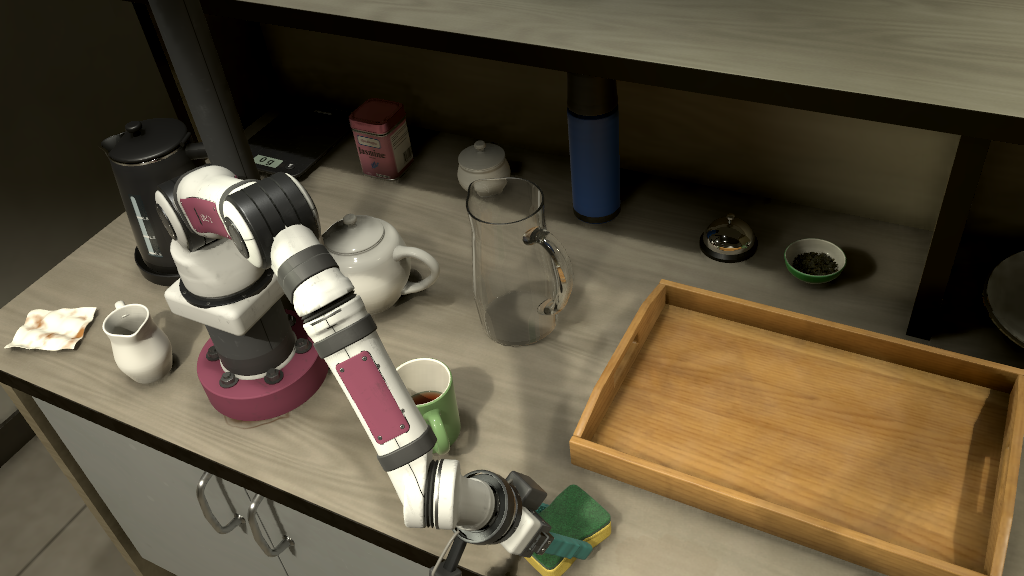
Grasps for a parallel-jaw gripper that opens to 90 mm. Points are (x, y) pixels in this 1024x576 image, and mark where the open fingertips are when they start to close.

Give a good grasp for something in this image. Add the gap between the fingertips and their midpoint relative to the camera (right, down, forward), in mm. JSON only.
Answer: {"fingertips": [[108, 358], [168, 332]], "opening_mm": 81, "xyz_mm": [-504, 78, 1207]}

